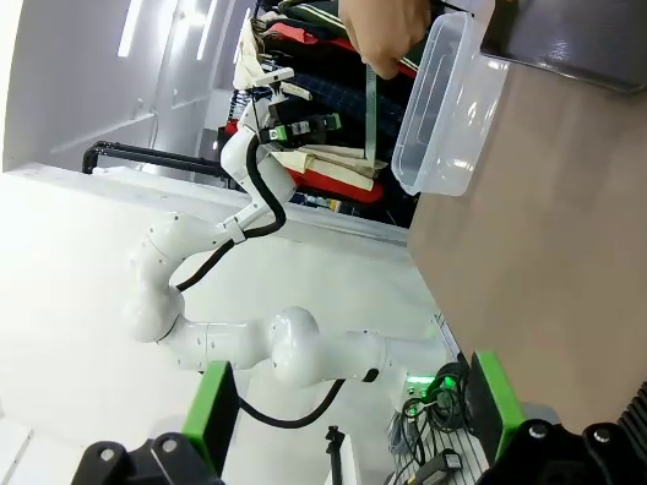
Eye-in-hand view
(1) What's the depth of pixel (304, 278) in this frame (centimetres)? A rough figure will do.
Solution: around 206 centimetres
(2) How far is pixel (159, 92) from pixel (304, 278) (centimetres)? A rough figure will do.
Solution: around 303 centimetres
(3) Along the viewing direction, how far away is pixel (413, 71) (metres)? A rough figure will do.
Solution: around 1.72 metres
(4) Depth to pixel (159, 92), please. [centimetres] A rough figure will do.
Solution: around 405 centimetres
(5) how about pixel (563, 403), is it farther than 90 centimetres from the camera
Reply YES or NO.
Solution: NO
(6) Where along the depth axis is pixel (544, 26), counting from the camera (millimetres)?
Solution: around 503 millimetres
